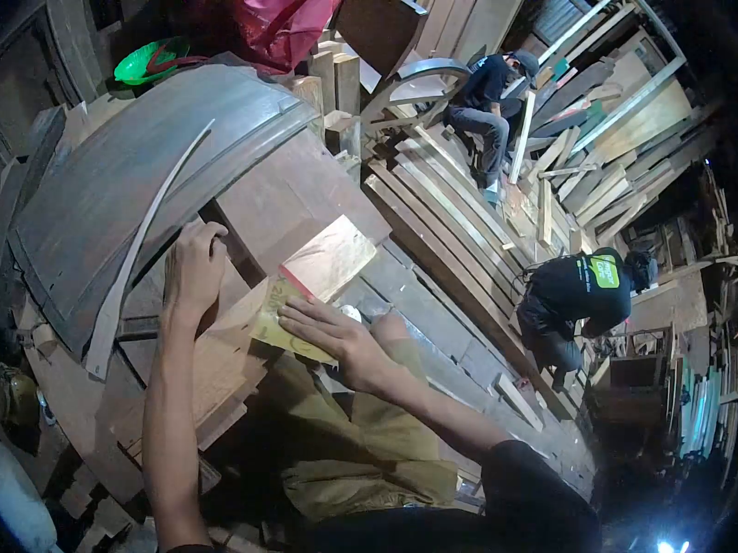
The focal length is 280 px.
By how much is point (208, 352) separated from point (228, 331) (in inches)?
1.48

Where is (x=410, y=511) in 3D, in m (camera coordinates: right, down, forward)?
(0.077, 0.423, 0.374)

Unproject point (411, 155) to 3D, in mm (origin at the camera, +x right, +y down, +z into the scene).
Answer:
(209, -591, 1285)

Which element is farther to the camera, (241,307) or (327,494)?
(327,494)

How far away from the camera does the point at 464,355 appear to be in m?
1.304

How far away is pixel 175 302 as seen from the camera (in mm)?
261

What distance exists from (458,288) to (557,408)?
1237 millimetres

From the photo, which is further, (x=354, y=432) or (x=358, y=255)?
(x=354, y=432)

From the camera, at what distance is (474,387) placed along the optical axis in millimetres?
1244

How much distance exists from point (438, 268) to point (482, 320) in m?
0.357

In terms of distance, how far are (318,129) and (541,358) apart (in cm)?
157.0

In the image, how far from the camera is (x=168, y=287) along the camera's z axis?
0.274 meters

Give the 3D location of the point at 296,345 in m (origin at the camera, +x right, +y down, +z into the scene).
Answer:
(-0.080, 0.077, 0.301)

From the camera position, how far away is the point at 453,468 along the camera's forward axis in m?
0.447

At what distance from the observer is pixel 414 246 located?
4.057 ft

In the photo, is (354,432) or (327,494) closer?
(327,494)

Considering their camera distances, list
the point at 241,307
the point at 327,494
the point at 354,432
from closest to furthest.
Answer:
the point at 241,307
the point at 327,494
the point at 354,432

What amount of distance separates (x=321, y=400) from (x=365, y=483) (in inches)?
8.12

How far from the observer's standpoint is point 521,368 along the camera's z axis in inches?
53.90

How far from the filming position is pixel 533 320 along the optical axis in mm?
1293

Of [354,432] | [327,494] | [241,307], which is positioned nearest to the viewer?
[241,307]

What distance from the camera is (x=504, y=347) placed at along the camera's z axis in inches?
52.51

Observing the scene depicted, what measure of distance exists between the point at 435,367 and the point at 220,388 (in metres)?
0.994
